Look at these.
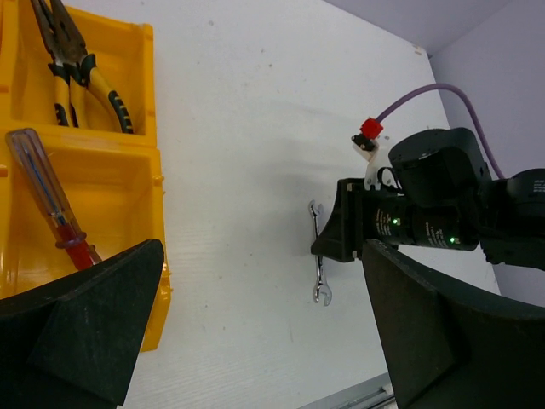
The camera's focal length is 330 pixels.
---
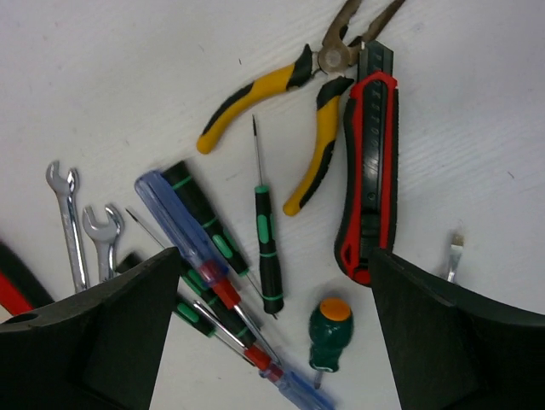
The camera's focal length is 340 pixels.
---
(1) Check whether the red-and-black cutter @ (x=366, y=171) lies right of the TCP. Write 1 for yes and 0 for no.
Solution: 1
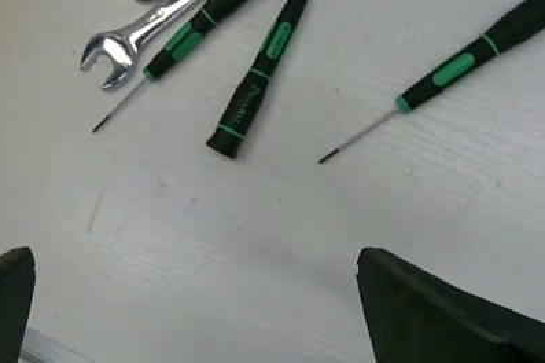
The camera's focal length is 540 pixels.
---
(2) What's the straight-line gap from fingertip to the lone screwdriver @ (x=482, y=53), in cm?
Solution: It's 19 cm.
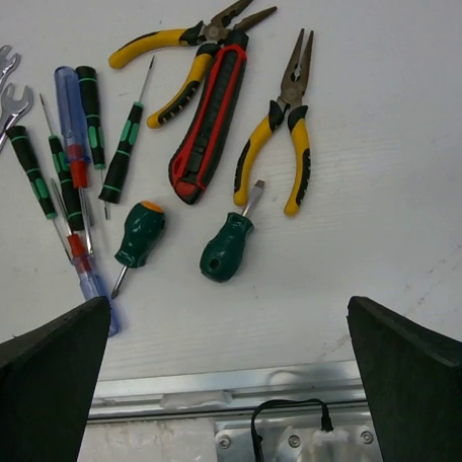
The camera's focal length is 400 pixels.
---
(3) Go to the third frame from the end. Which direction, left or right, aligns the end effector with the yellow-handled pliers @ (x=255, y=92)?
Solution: Left, I think.
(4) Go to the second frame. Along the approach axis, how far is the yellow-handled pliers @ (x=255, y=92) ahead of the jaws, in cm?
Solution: 11 cm forward.
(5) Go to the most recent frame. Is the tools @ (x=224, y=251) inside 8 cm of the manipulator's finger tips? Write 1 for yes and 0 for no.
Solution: 0
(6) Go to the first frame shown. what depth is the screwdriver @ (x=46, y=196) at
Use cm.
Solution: Estimated at 25 cm.
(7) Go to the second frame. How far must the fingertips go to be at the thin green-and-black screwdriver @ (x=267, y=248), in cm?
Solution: The gap is 9 cm.
